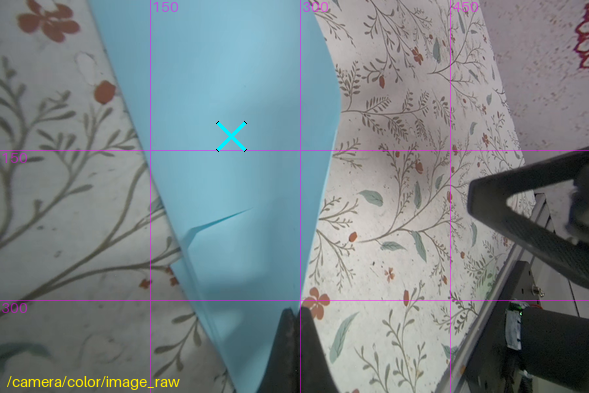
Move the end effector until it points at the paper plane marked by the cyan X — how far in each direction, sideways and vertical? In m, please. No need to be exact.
left by 0.03 metres / up by 0.06 metres
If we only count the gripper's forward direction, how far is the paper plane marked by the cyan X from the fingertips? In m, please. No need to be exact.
about 0.05 metres
